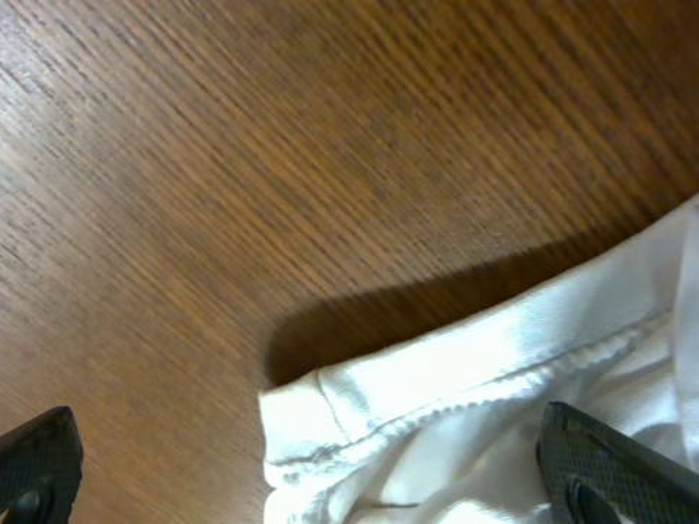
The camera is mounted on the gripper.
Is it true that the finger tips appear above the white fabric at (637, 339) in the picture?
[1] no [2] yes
[1]
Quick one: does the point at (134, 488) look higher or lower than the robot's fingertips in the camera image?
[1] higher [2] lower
[2]
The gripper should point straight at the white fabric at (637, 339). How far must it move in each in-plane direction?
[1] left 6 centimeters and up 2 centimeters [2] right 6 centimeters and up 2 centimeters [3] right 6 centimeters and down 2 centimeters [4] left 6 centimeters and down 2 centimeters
[2]
